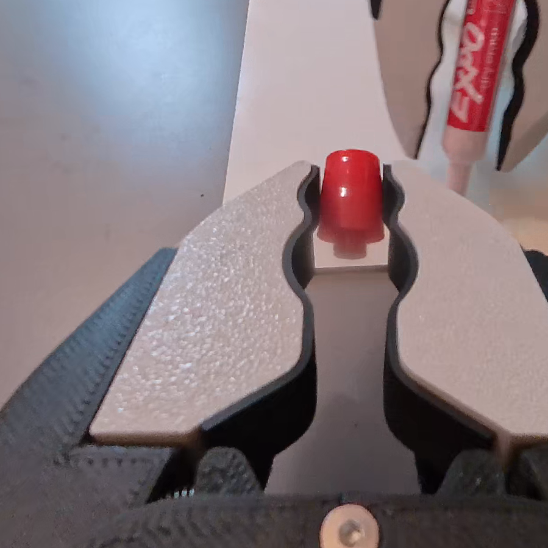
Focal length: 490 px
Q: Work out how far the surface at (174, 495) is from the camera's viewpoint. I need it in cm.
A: 7.0 cm.
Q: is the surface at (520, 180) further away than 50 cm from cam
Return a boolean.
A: false
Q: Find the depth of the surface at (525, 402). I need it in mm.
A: The surface at (525, 402) sits about 66 mm away.
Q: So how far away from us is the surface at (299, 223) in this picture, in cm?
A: That's 10.1 cm.
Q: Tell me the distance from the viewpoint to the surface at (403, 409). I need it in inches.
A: Close to 2.9 in.
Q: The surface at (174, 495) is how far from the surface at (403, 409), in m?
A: They're about 0.032 m apart.
